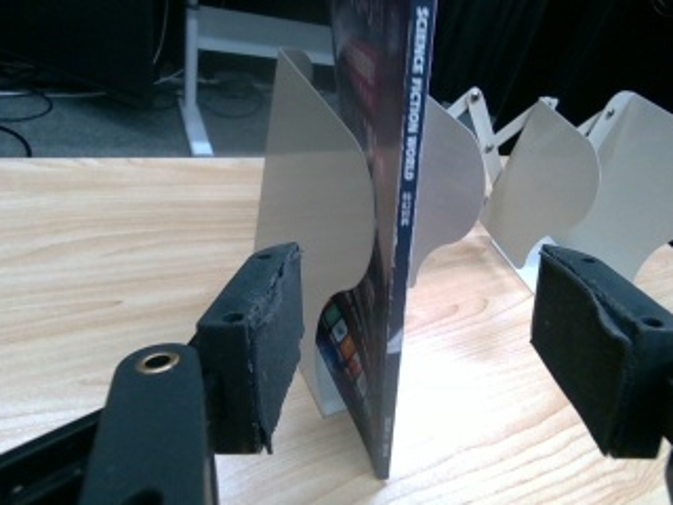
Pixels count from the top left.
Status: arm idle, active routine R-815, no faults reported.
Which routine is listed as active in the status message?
R-815

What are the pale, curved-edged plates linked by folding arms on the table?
An expandable bookend

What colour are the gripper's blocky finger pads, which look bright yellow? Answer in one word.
Black

So how far away from us is point column 619, row 360 in this picture? In centimeters, please. Number only.
6.7

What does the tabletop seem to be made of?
Light-coloured wood

What's the depth of point column 381, row 417 in this frame? In centimeters, please. Number only.
22.0

From the camera, how far is the magazine at pixel column 398, row 211? In centimeters, please. Number only.
14.2

Find the real distance, not the image one, between the magazine at pixel column 398, row 211 and point column 381, row 417. In centimeters, please. Number only.
12.1

